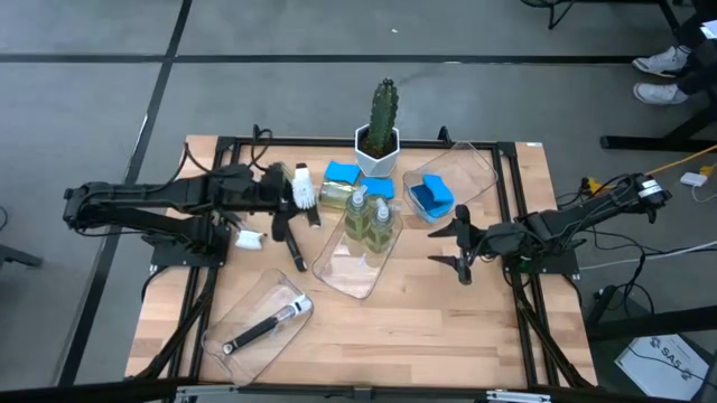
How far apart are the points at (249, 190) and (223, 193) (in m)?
0.07
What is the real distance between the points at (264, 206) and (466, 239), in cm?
43.7
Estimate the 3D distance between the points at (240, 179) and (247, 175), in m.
0.02
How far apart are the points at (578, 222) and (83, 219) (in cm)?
101.4
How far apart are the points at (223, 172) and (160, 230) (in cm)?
30.6
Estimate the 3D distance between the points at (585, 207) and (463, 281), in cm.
29.7
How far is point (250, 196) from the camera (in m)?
0.75
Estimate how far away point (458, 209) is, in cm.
85.2
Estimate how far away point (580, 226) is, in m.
0.85
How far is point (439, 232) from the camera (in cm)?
87.1
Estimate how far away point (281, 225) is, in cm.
72.6
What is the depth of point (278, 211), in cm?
77.5
